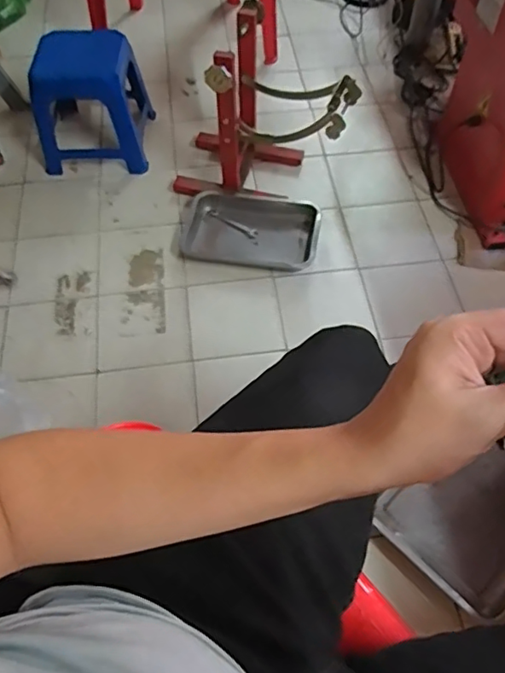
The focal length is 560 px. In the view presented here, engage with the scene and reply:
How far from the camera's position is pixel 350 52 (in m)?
1.650

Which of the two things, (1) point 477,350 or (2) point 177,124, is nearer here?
(1) point 477,350

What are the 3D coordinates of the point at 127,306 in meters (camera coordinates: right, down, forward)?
(-0.272, -0.064, 1.215)

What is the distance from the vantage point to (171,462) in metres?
0.314

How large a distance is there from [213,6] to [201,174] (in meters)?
0.778

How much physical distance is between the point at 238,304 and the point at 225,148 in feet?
1.162

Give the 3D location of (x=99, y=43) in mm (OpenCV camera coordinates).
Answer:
(-350, -668, 1289)

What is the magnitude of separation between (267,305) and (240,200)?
0.962 feet

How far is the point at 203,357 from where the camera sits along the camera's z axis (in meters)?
1.161

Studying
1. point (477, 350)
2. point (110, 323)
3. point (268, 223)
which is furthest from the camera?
point (268, 223)

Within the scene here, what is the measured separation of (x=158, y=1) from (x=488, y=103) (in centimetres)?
115.1

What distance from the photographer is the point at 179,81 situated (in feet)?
5.243

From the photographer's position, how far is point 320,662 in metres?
0.413

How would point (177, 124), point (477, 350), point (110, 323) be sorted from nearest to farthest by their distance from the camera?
1. point (477, 350)
2. point (110, 323)
3. point (177, 124)

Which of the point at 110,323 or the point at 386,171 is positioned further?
the point at 386,171

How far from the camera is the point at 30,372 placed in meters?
1.116

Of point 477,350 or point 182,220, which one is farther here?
point 182,220

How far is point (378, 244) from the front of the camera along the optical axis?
129.3 centimetres

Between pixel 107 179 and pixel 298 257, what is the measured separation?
0.543 m

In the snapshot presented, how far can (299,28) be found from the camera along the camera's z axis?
183.5cm

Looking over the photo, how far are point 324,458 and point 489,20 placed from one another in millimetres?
1183

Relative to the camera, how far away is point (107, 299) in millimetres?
1227

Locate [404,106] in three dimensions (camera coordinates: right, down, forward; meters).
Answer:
(0.417, -0.630, 1.532)
